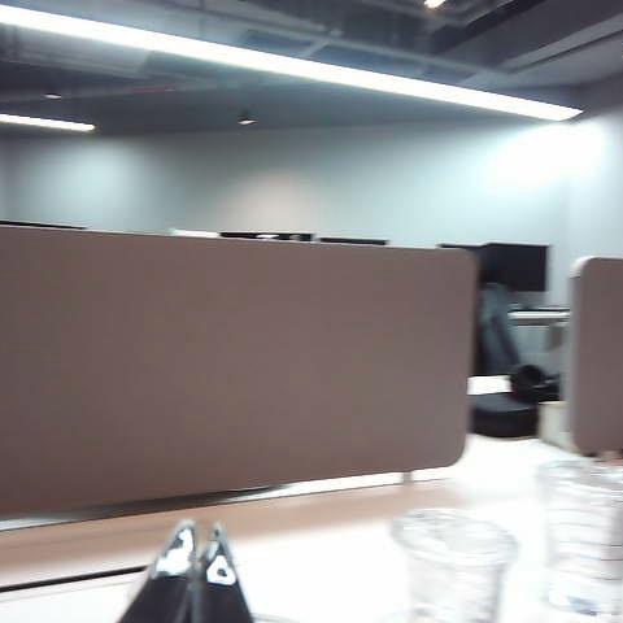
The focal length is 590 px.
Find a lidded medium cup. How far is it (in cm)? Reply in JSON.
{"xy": [588, 532], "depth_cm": 52.8}
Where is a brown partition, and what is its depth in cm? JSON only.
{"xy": [146, 365], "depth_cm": 70.9}
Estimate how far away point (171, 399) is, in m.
0.73
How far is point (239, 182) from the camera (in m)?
5.37
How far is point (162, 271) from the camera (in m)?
0.70
